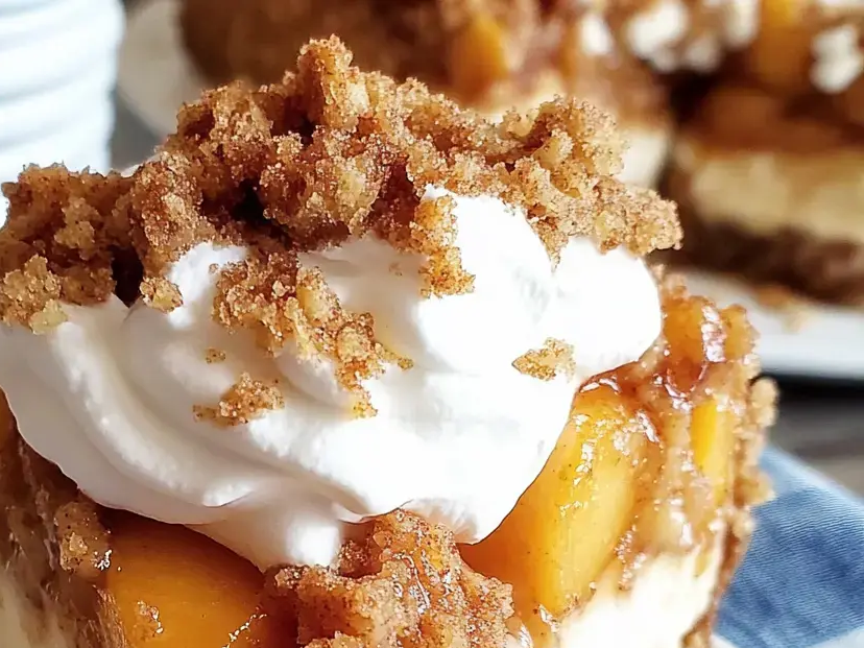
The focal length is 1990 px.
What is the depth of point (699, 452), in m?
0.259
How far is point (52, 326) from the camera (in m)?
0.228
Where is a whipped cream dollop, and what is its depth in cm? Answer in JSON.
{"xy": [316, 431], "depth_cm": 22.0}
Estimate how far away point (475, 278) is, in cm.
22.5
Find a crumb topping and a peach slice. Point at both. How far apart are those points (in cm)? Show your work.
Crumb topping: pixel (315, 198), depth ≈ 22.5 cm
Peach slice: pixel (569, 507), depth ≈ 23.8 cm
Gap in the image plane ≈ 4.6 cm
Depth gap = 23.8 − 22.5 = 1.3 cm
Total distance = √(gap in the image plane² + depth gap²) = √(4.6² + 1.3²) = 4.8 cm
